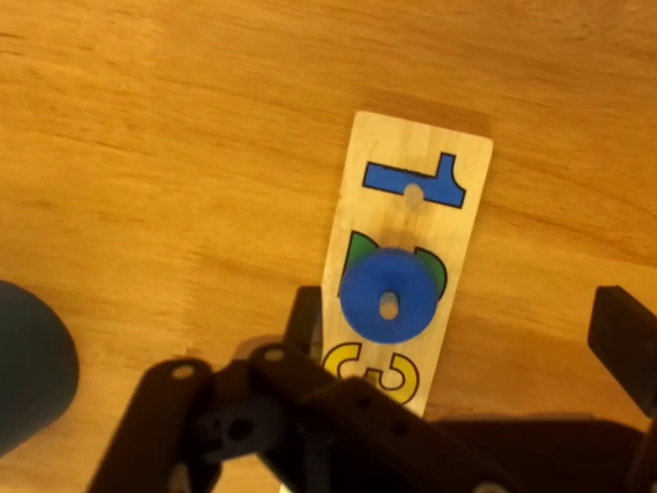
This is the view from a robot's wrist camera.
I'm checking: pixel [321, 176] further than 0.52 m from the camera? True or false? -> false
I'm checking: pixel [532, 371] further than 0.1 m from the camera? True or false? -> true
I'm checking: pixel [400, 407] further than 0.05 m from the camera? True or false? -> true
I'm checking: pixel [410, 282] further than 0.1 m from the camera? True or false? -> true
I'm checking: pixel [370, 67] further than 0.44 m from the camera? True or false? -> false
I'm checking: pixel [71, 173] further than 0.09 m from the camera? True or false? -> true
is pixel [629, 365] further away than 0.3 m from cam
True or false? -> false
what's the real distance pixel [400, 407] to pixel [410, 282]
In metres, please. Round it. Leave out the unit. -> 0.11
